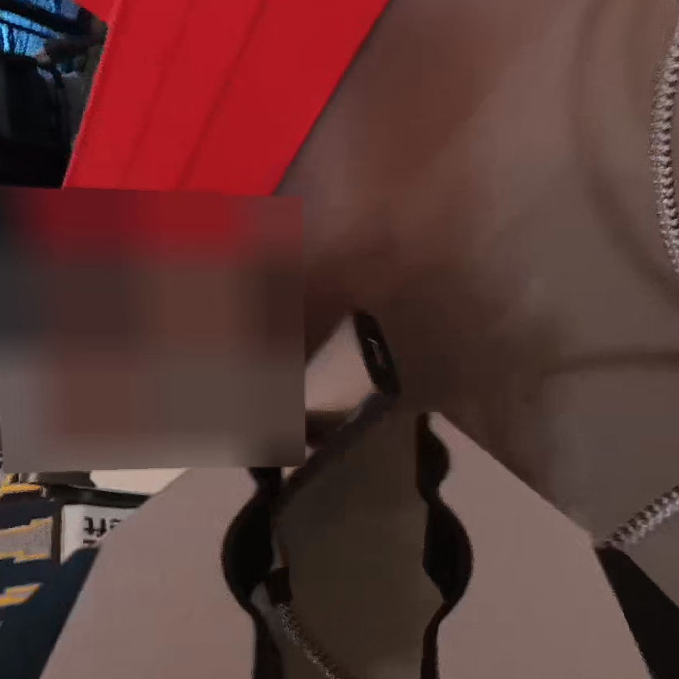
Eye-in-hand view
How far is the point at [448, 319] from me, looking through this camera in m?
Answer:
about 0.247 m
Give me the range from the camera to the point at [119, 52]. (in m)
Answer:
about 0.277 m
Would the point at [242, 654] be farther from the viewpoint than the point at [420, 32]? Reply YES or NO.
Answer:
NO
